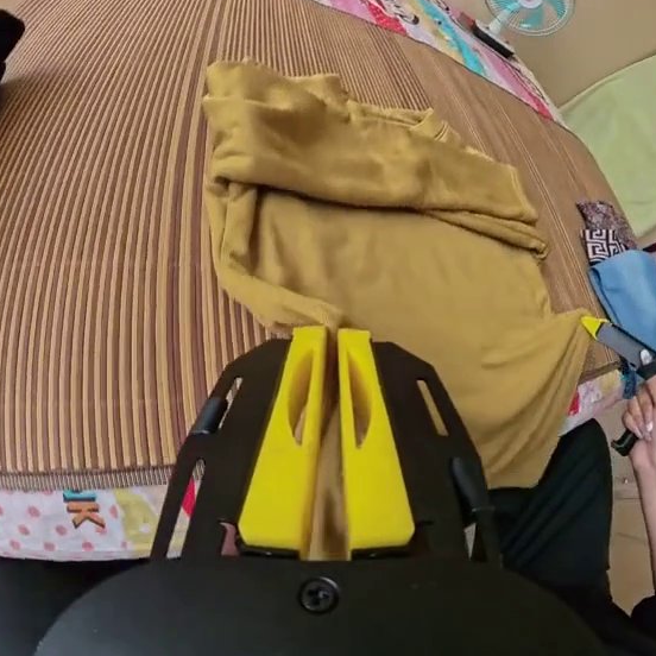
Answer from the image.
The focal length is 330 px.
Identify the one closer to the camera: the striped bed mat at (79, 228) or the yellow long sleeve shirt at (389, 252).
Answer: The striped bed mat.
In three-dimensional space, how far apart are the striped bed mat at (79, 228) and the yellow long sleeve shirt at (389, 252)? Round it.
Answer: Approximately 31 cm.
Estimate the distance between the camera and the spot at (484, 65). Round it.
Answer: Approximately 90 cm.
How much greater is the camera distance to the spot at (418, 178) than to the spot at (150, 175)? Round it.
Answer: Approximately 12 cm.
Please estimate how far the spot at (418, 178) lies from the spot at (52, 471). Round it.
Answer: Approximately 48 cm.
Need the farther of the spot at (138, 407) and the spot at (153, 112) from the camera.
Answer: The spot at (153, 112).
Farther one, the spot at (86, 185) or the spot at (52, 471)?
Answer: The spot at (86, 185).
